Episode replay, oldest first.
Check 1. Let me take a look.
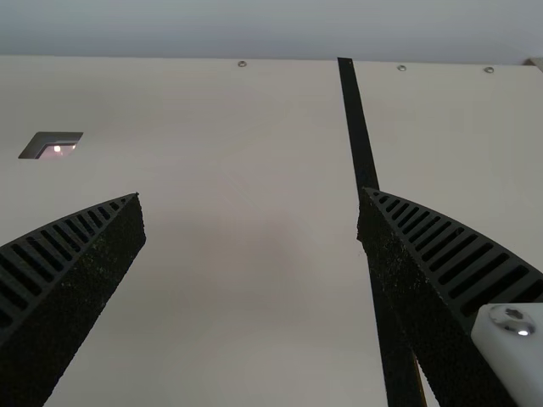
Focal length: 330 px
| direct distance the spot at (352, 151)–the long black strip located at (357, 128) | 4.7 cm. |
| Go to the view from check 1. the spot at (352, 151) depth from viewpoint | 40.7 cm. |
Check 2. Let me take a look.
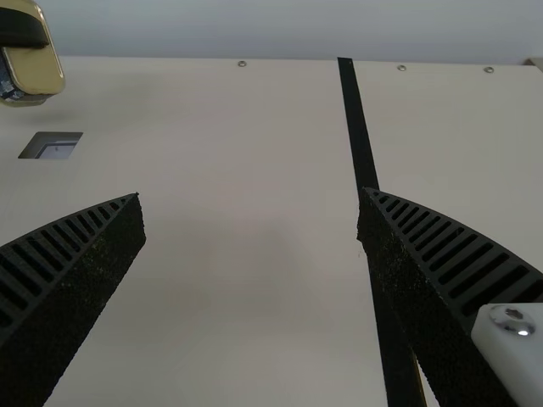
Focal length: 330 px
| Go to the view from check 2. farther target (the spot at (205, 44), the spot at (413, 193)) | The spot at (205, 44). |
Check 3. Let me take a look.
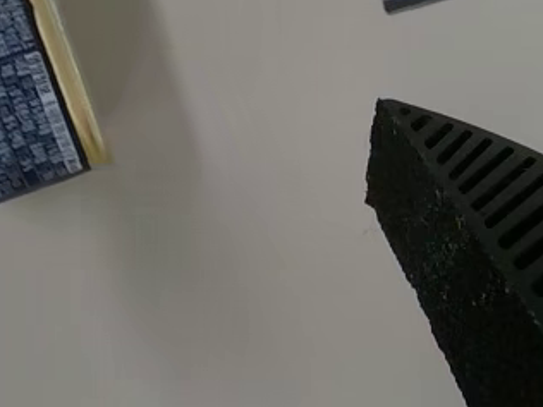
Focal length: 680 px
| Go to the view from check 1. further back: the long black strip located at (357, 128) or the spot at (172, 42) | The spot at (172, 42). |
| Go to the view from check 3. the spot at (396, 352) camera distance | 32.0 cm. |
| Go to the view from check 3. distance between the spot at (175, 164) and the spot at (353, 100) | 7.7 cm. |
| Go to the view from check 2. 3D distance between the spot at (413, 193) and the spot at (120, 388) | 33.2 cm. |
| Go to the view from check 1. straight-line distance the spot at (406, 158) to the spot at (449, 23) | 29.7 cm. |
